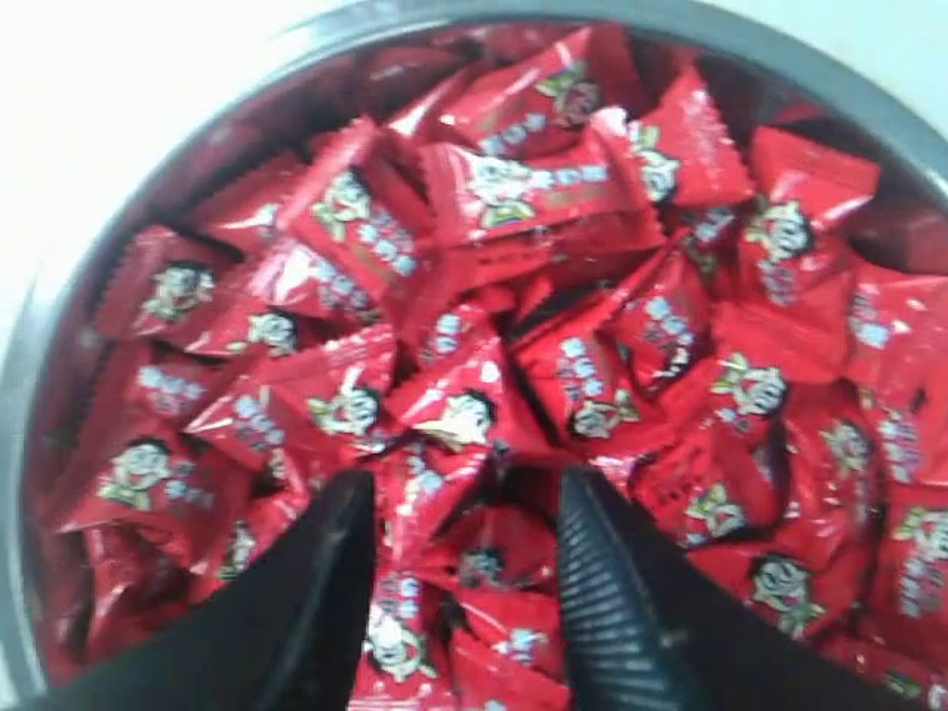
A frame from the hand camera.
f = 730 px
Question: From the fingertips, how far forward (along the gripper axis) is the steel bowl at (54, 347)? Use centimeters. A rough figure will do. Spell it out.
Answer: five centimetres

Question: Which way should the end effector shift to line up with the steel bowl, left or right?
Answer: left

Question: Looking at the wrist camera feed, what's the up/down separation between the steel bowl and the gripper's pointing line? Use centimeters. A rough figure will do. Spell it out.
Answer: one centimetre up

